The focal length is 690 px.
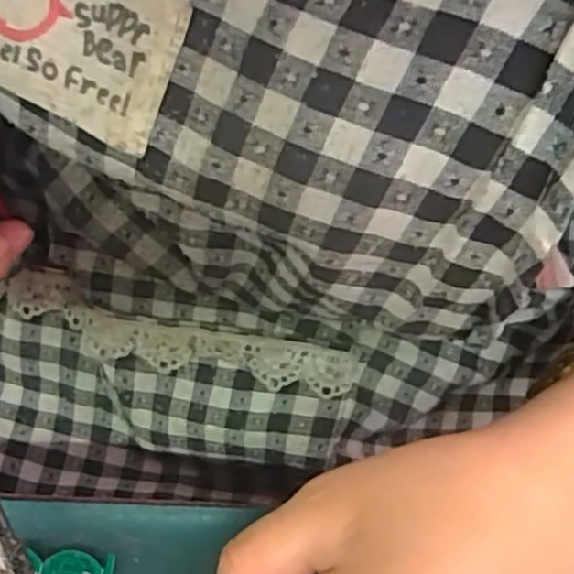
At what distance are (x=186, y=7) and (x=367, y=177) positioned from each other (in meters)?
0.059

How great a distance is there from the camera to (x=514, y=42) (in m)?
0.160

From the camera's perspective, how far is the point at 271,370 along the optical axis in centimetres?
29.0

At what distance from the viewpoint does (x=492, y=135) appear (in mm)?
166

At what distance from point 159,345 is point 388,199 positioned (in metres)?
0.146

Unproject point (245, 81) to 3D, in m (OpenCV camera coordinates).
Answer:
(-0.011, -0.047, 0.180)

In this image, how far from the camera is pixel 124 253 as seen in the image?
0.903ft

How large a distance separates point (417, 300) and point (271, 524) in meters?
0.079

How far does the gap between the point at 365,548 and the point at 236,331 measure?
0.476 ft

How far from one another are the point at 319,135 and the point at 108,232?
126mm

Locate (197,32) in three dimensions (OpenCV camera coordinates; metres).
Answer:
(-0.022, -0.059, 0.183)

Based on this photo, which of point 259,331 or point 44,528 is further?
point 259,331

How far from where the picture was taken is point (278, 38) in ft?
0.572

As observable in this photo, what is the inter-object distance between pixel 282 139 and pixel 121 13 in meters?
0.051

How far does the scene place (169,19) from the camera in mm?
182

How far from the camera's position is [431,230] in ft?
0.606

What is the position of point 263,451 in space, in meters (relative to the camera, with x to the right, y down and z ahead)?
(-0.011, 0.073, 0.293)

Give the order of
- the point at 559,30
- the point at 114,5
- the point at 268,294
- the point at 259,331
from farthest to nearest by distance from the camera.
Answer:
the point at 259,331 > the point at 268,294 > the point at 114,5 > the point at 559,30

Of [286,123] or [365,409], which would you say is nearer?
[286,123]

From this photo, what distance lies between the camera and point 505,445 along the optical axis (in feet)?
0.599

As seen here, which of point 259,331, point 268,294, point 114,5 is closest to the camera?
point 114,5

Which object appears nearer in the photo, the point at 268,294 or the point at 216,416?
the point at 268,294

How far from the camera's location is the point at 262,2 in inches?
6.93
